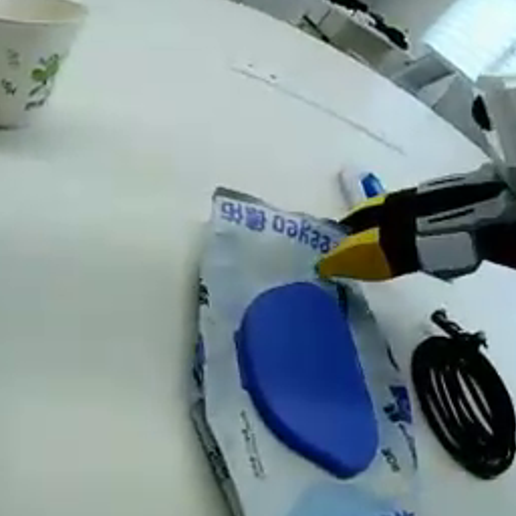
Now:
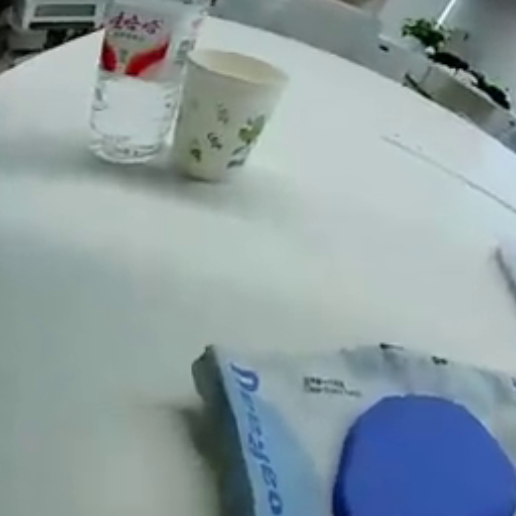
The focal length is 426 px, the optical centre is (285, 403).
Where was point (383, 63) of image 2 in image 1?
[275, 3]
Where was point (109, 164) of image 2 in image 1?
out of view
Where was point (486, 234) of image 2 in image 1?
[336, 159]
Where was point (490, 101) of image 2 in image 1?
[387, 41]
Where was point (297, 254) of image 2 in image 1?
[82, 188]
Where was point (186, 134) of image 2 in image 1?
out of view
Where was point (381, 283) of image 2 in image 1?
[177, 208]
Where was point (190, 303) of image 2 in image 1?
out of view
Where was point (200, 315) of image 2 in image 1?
out of view
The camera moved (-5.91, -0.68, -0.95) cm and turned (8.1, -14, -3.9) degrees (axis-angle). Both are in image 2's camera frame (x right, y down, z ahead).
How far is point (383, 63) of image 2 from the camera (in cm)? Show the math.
Match in image 1: (275, 3)
Lens distortion: too large to triangulate
Estimated depth ≈ 231.0 cm
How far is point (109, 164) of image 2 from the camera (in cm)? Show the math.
Match in image 1: out of view, so can't triangulate
Estimated depth ≈ 22.7 cm
